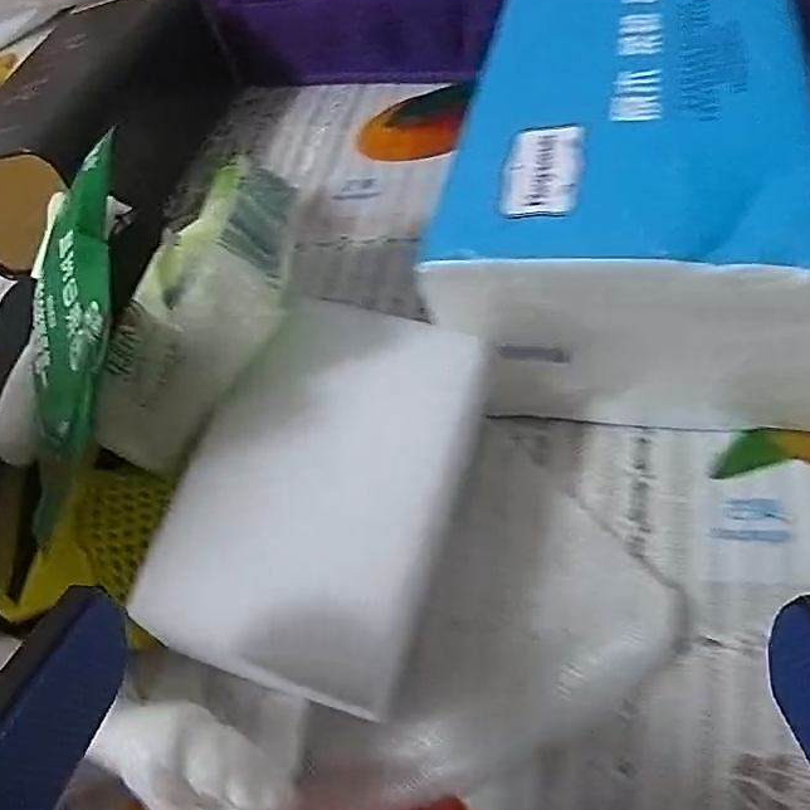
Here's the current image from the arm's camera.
Someone faces the lens and wants the blue tissue pack. Starting from the white foam block at (301, 538), which way should they reach, their right or left?
left
If a sideways scanning beam hits the white foam block at (301, 538) after the blue tissue pack, is it travelling toward the right or left?
left
